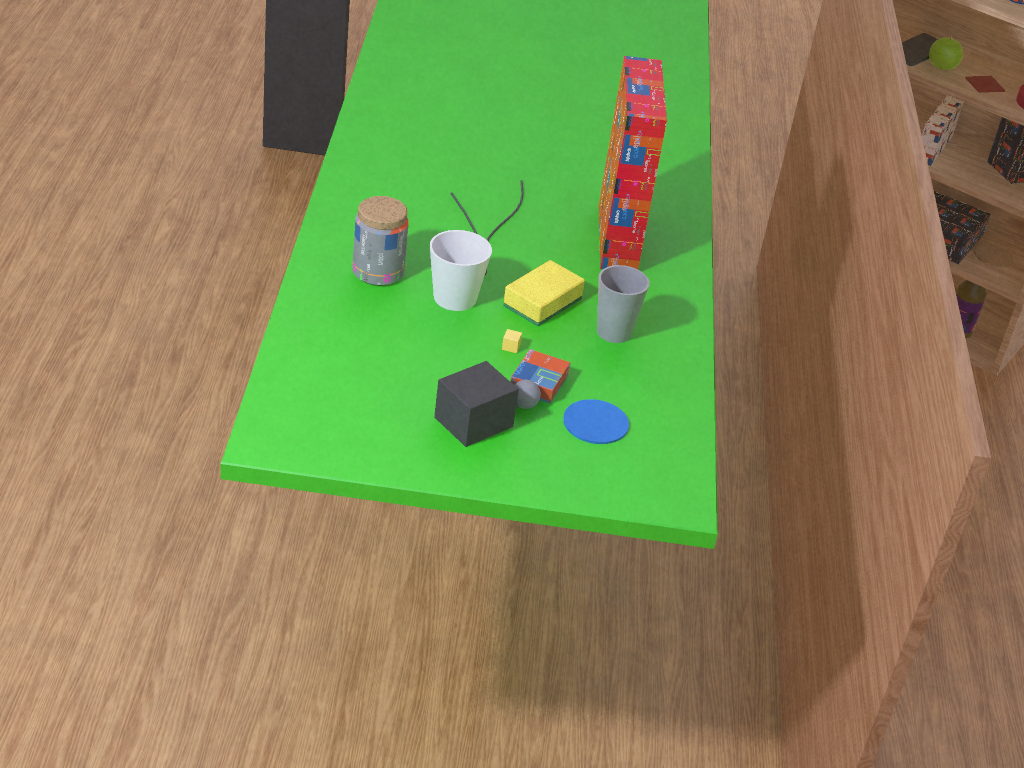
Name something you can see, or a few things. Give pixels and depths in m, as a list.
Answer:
- cup (619, 301): 2.377 m
- jar (380, 240): 2.421 m

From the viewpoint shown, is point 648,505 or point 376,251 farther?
point 376,251

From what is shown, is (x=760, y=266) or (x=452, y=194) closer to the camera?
(x=452, y=194)

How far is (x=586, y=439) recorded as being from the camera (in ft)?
7.384

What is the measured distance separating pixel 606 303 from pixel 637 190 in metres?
0.204

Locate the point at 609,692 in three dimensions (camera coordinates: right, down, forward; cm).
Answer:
(17.5, 55.3, 300.1)

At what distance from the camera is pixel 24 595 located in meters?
3.024

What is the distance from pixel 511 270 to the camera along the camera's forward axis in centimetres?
254.9

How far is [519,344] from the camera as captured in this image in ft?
7.857

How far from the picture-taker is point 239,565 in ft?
10.311

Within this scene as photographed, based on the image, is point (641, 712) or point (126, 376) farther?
point (126, 376)

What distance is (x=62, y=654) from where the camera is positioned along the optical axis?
9.605 ft

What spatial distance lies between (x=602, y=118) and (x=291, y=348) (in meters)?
0.872

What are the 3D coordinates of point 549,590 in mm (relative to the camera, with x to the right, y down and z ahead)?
(71, 392, 3183)

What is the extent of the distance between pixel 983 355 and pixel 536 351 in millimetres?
1894

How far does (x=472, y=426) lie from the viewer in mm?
2199

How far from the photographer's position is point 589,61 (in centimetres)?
310.8

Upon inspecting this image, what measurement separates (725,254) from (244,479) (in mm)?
2234
